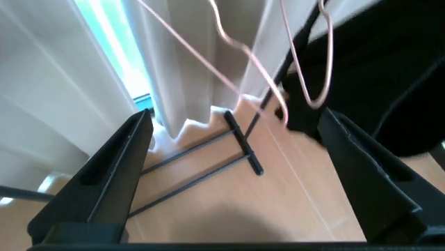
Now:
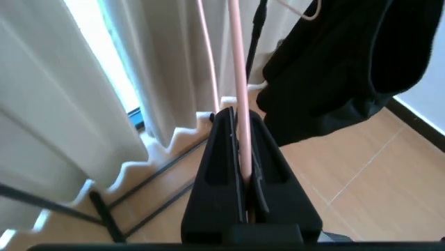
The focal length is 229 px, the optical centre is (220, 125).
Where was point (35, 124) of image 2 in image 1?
[37, 113]
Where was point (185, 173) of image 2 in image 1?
[190, 167]
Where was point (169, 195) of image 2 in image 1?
[169, 188]
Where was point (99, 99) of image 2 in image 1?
[109, 92]
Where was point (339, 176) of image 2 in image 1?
[347, 203]
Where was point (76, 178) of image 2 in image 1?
[80, 157]
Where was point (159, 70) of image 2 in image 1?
[177, 67]
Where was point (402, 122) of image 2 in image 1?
[432, 157]
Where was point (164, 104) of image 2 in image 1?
[177, 100]
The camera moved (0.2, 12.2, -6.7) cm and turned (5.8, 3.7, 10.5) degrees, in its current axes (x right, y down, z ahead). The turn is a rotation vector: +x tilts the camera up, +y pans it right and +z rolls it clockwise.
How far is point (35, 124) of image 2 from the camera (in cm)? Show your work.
Same point in image 1: (37, 113)
Lens distortion: small
Corrected for the turn = (37, 113) rotated by (-5.8, -3.7, -10.5) degrees = (13, 173)
Shift in y = 173 - 124 = 49 px
Pixels from centre = 173 - 125 = 48 px
Depth = (focal length * move down - pixels from centre * move ahead) / shift = (229 * 12.2 - 48 * (-6.7)) / 49 = (2793.8 - (-321.6)) / 49 = 3115.4 / 49 = 63.6 cm
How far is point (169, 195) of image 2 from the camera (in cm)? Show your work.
Same point in image 1: (169, 188)
Lens distortion: small
Corrected for the turn = (169, 188) rotated by (-5.8, -3.7, -10.5) degrees = (166, 225)
Shift in y = 225 - 195 = 30 px
Pixels from centre = 225 - 125 = 100 px
Depth = (focal length * move down - pixels from centre * move ahead) / shift = (229 * 12.2 - 100 * (-6.7)) / 30 = (2793.8 - (-670)) / 30 = 3463.8 / 30 = 115.5 cm
